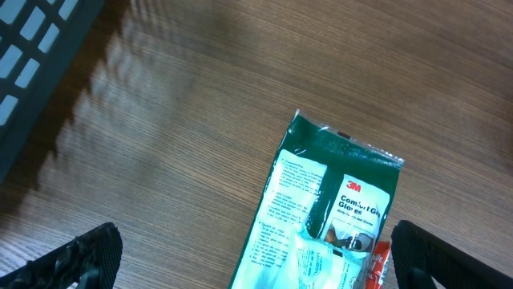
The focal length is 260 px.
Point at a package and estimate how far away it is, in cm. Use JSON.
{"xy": [330, 188], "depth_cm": 26.9}
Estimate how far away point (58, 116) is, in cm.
27.3
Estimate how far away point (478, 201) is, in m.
0.297
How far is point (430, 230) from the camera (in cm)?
28.6
